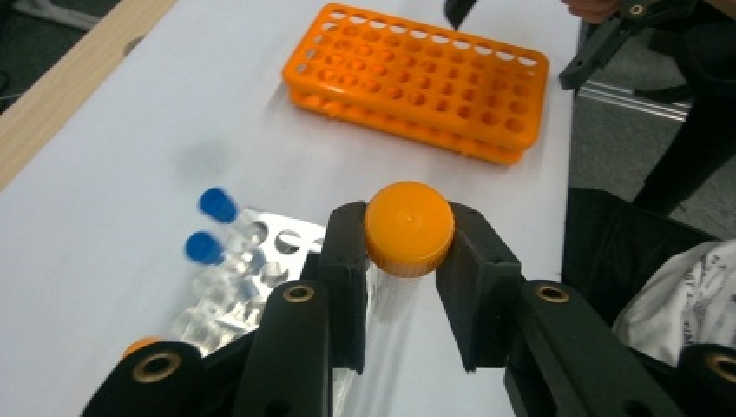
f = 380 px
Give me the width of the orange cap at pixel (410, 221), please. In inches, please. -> 0.9 inches
